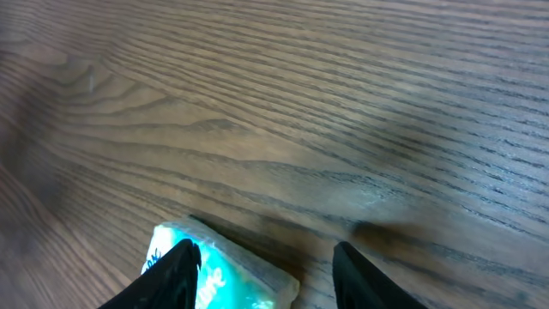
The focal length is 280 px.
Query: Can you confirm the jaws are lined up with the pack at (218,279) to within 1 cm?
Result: No
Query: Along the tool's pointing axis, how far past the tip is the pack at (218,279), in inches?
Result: 0.5
